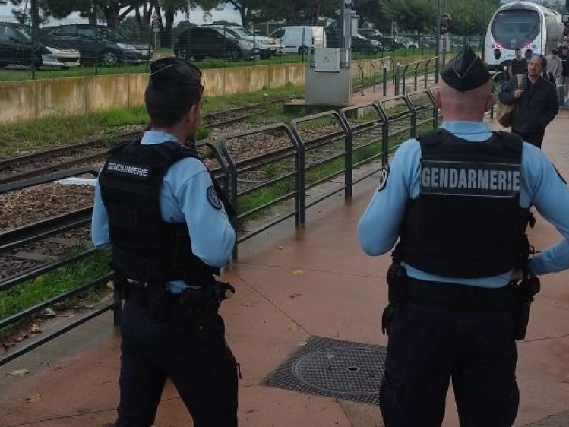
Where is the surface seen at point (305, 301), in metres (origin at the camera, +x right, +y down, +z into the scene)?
(0.15, 0.63, 6.71)

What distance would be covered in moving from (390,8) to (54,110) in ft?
160

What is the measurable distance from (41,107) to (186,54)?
12.1m

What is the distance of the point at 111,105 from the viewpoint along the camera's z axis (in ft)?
76.9

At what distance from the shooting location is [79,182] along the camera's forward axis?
10295 millimetres

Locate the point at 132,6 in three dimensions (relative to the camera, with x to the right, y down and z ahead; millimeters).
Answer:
(-9608, -13093, 58985)

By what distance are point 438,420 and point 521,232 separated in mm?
705

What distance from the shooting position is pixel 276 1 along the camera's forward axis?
255 feet

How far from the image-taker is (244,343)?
580 cm

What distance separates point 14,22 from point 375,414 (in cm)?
2147

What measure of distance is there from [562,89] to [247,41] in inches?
566

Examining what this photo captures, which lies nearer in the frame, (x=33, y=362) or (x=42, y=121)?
(x=33, y=362)

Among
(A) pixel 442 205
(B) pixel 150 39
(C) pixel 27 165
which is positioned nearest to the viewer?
(A) pixel 442 205

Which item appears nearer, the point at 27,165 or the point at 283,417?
the point at 283,417

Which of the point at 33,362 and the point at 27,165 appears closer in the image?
the point at 33,362

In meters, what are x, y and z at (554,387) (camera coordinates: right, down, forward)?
(1.48, 0.95, 5.16)

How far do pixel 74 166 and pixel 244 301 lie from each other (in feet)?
27.6

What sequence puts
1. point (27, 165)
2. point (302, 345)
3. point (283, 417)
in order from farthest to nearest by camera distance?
point (27, 165), point (302, 345), point (283, 417)

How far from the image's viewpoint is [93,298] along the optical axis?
6.88 meters

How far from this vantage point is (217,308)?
3295 mm

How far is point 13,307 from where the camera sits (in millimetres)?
6643

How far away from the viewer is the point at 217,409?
3.22 metres

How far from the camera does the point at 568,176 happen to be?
12.9 m
